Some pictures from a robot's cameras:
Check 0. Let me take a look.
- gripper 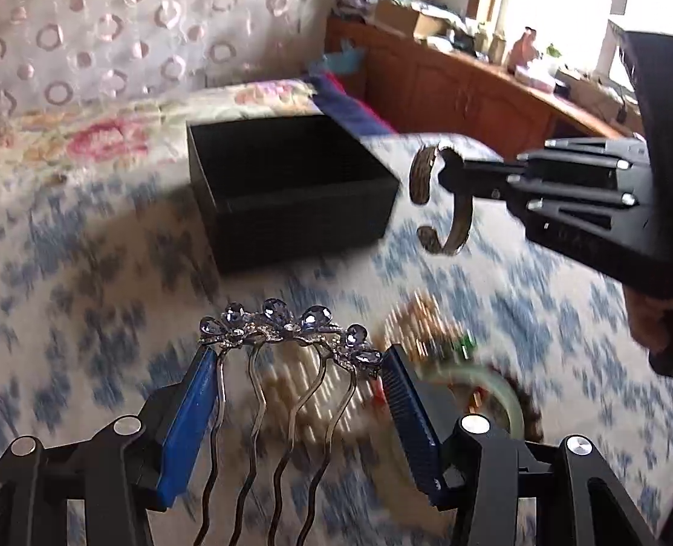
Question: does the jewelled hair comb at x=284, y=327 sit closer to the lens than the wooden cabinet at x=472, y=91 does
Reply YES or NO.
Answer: YES

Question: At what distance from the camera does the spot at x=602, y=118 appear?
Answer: 115.5 cm

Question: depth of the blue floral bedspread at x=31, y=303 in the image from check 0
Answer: 18.6 cm

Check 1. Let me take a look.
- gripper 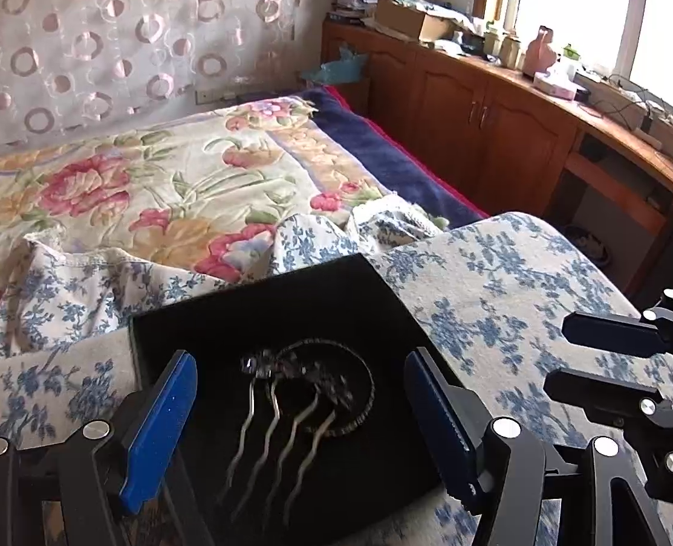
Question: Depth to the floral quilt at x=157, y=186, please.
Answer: 80.9 cm

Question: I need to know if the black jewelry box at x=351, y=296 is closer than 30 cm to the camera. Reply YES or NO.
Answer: YES

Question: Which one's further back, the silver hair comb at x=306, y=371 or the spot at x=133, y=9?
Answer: the spot at x=133, y=9

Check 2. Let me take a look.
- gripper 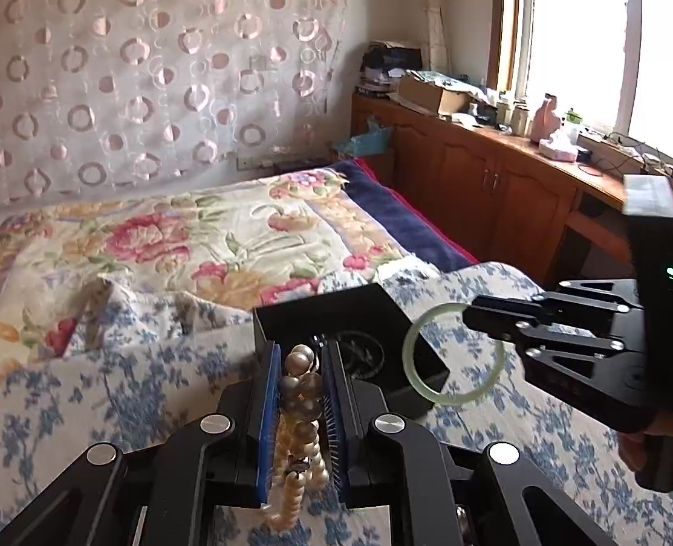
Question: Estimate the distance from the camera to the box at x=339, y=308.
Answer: 35.7 cm

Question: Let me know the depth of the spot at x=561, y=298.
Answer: 22.1 cm

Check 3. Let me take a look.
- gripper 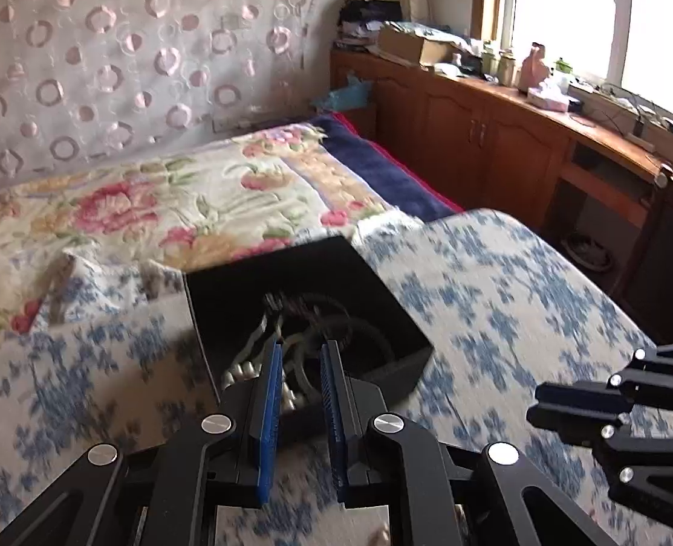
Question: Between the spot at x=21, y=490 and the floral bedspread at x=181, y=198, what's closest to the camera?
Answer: the spot at x=21, y=490

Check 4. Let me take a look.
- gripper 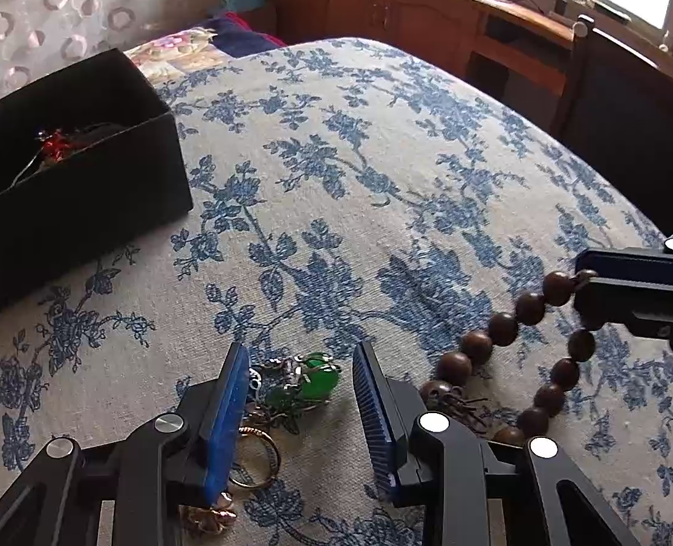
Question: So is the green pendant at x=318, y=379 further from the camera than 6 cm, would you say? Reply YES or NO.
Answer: YES

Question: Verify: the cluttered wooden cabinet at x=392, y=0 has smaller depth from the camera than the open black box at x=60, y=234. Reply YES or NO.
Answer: NO

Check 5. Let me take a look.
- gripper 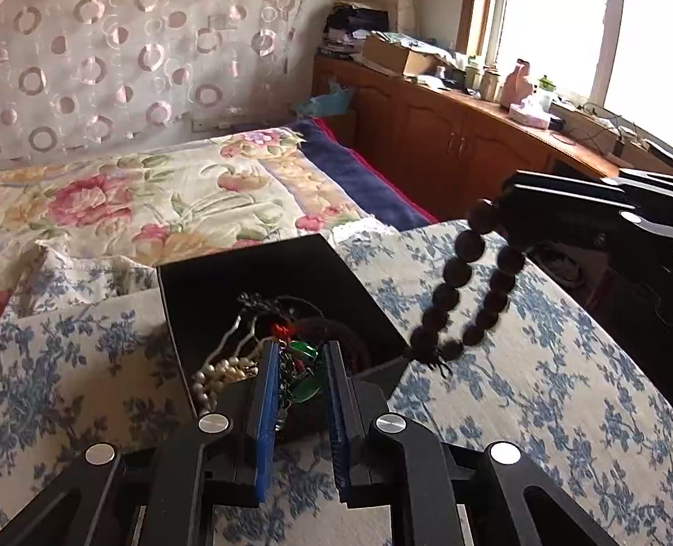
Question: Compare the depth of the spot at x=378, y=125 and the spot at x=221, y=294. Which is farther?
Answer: the spot at x=378, y=125

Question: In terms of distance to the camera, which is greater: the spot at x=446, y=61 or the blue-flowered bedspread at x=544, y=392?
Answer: the spot at x=446, y=61

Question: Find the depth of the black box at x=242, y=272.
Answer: 26.5 cm

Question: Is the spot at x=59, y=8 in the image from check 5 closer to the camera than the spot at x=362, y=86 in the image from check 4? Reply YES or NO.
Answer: NO

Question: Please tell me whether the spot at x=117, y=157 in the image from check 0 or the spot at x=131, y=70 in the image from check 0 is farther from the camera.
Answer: the spot at x=131, y=70 in the image from check 0

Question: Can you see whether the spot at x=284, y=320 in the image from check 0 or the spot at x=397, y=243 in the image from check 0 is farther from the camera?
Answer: the spot at x=397, y=243 in the image from check 0

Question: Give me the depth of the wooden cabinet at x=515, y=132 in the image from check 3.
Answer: 121.7 cm

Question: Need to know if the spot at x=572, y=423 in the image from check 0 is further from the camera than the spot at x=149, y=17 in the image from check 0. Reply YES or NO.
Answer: NO

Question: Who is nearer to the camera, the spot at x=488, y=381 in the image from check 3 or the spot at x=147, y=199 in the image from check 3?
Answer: the spot at x=488, y=381 in the image from check 3

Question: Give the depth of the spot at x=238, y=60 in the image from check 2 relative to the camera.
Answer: 170.8 cm

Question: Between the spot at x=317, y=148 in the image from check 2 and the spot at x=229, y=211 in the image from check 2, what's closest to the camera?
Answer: the spot at x=229, y=211 in the image from check 2

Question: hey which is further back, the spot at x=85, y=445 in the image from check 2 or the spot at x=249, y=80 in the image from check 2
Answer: the spot at x=249, y=80 in the image from check 2

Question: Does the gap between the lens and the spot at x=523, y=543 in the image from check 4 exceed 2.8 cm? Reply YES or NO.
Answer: YES

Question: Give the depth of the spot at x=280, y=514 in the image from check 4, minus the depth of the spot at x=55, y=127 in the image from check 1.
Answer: -122.2 cm

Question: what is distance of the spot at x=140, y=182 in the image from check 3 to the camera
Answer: 102.6 cm

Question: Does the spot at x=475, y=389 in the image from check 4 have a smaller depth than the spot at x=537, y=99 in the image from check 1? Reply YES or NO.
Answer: YES

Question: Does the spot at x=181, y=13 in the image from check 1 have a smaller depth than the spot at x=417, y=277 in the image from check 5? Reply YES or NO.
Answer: NO

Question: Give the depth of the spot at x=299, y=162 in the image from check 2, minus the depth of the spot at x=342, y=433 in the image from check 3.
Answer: 206.4 cm

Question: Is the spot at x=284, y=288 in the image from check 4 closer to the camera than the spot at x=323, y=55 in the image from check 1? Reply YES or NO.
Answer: YES

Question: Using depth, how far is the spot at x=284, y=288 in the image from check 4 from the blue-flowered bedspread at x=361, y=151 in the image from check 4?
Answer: 10.6 cm

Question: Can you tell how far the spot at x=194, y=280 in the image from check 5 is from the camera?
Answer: 24.8 cm

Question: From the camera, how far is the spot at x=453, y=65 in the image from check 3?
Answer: 150.8 cm

